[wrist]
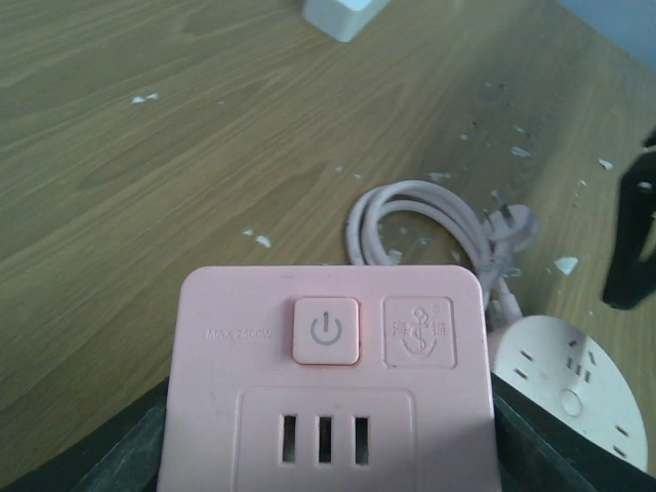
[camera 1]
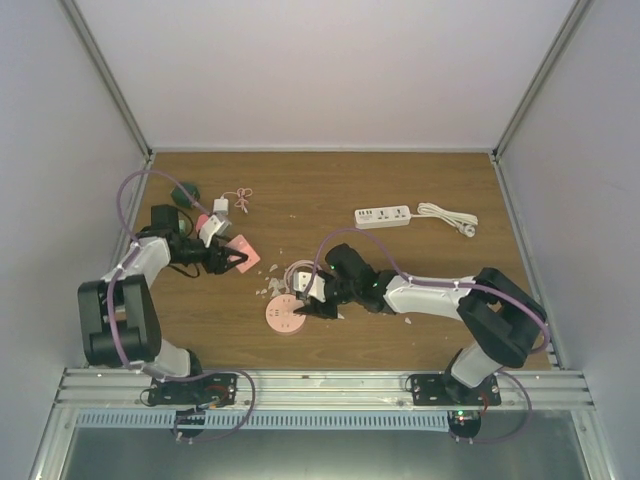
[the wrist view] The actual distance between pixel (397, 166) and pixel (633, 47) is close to 606 millimetres.
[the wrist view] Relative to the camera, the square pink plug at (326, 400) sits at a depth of 70 millimetres.
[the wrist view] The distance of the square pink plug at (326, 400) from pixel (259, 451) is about 14 millimetres.
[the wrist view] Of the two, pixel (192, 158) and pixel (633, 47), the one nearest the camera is pixel (192, 158).
